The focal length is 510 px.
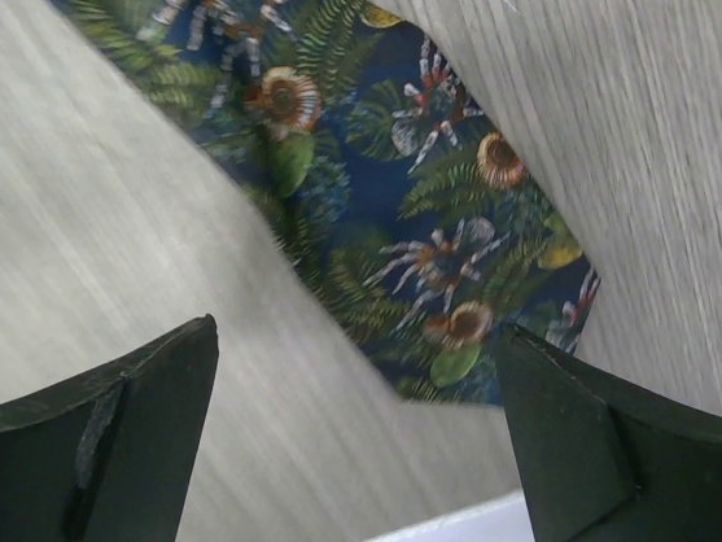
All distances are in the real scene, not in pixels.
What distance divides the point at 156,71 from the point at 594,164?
13.4 centimetres

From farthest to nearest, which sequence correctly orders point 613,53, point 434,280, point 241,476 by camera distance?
point 241,476 → point 434,280 → point 613,53

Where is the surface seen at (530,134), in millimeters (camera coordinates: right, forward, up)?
(51, 152, 41)

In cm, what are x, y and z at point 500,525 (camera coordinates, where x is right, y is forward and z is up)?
(5.9, 21.1, -10.7)

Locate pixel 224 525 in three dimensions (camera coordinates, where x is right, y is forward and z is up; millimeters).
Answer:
(-58, 216, -109)

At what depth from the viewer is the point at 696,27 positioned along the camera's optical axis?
14.1 centimetres

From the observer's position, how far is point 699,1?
13.9cm

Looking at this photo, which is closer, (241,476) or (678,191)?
(678,191)

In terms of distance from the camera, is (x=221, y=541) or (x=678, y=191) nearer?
(x=678, y=191)

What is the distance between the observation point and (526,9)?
139mm

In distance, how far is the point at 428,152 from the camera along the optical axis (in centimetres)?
15.4

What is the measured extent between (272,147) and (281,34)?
0.103 ft

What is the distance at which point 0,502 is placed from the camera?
0.062 meters

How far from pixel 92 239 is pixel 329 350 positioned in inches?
3.44

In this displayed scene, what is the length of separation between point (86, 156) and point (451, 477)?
6.99 inches

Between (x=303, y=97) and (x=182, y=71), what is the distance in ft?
0.116

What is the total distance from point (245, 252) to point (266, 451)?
8.4 centimetres

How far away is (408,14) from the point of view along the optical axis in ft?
0.459

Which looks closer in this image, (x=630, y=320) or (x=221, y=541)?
(x=630, y=320)

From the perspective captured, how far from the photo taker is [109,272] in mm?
170

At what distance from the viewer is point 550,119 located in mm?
151

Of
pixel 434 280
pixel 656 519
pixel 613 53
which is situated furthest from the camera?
pixel 434 280

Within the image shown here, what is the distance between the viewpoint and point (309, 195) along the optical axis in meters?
0.160
